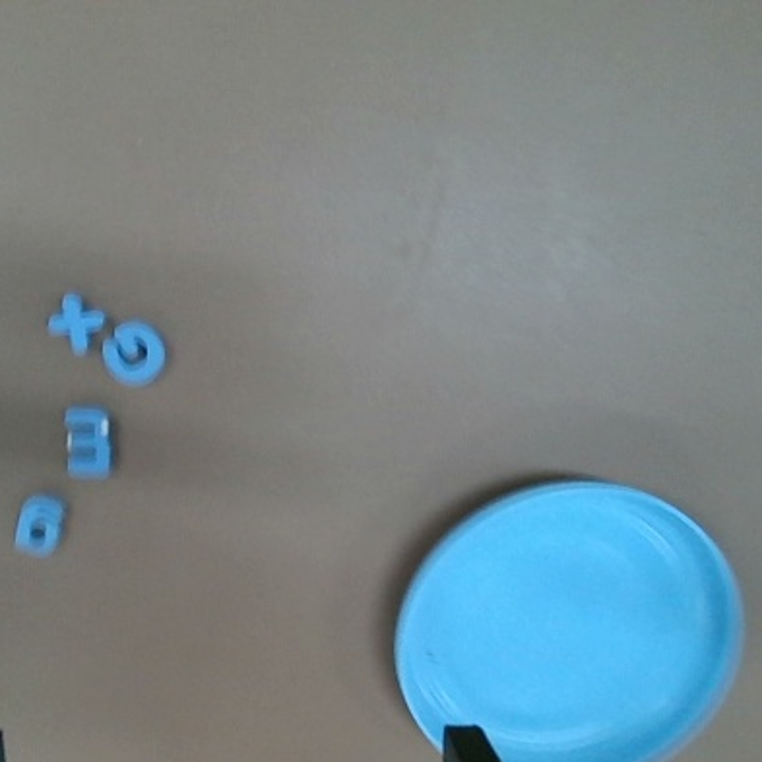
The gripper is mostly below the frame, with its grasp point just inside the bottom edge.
- three-part TCP move to the blue letters at column 92, row 439: 0.089 meters left / 0.046 meters up / 0.265 meters forward
